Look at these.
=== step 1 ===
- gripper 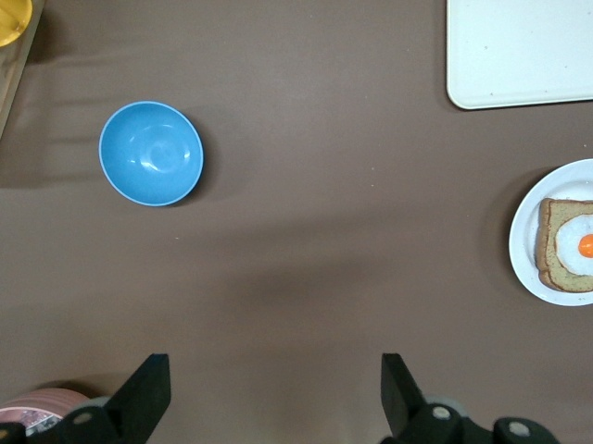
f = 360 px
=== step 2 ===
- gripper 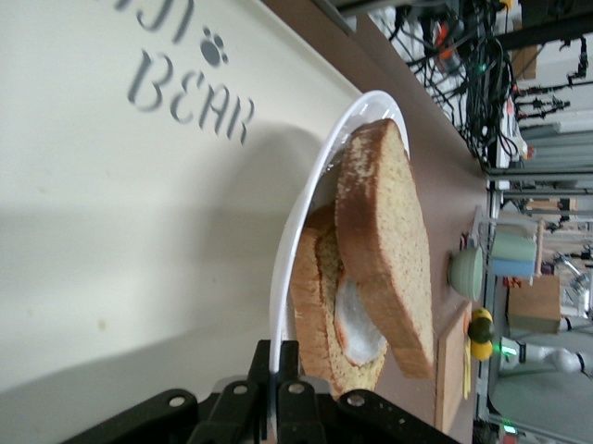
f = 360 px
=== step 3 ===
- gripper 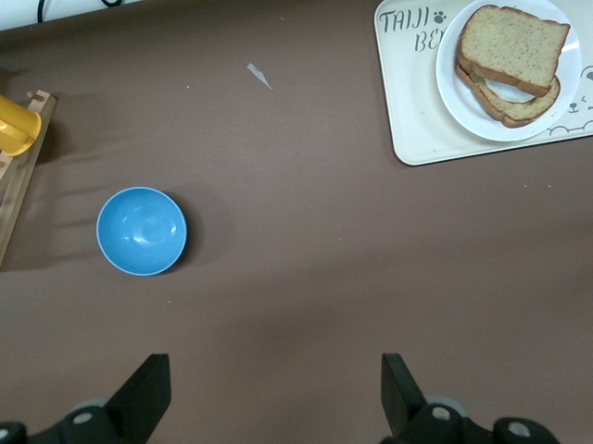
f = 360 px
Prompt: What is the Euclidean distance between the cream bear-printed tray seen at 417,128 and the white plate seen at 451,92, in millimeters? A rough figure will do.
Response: 75 millimeters

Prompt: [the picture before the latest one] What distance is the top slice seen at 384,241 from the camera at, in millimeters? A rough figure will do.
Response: 153 millimeters

